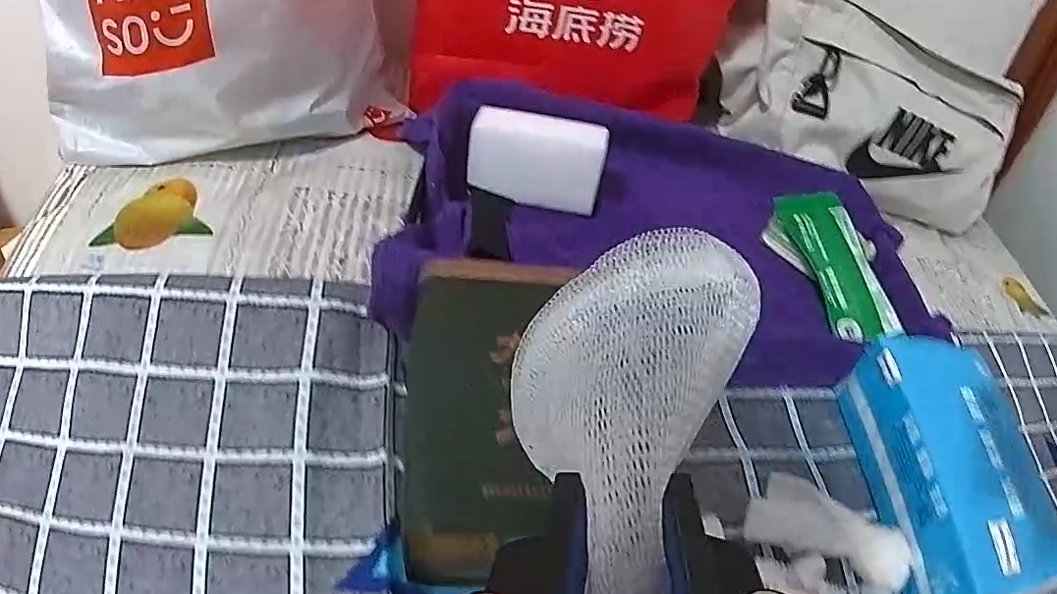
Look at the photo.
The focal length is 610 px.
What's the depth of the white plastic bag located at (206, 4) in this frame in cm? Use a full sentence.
From the lens, the white plastic bag located at (206, 4) is about 23.1 cm away.
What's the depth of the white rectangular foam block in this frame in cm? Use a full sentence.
From the lens, the white rectangular foam block is about 34.6 cm away.
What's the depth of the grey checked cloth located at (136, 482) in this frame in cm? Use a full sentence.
From the lens, the grey checked cloth located at (136, 482) is about 19.2 cm away.
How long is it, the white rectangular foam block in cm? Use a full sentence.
Measured along its longest side, the white rectangular foam block is about 8.2 cm.
